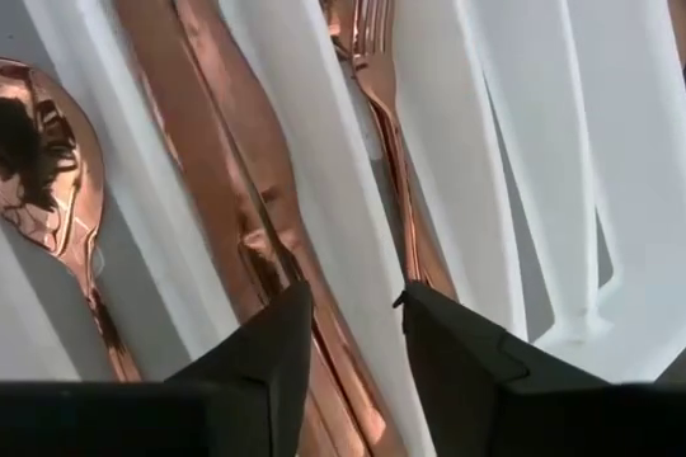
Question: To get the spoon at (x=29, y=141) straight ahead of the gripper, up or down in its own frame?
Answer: up

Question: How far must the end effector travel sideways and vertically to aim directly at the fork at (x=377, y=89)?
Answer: 1.2 cm to the right, then 5.3 cm up

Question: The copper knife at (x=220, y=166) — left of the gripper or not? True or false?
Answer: true

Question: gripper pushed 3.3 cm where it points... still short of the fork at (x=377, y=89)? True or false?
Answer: true

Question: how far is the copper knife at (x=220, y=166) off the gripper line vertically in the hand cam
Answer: 2.8 cm up

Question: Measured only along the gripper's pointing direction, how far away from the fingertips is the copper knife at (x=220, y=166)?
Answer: about 4.3 cm

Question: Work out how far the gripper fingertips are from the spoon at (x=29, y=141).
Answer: about 9.8 cm

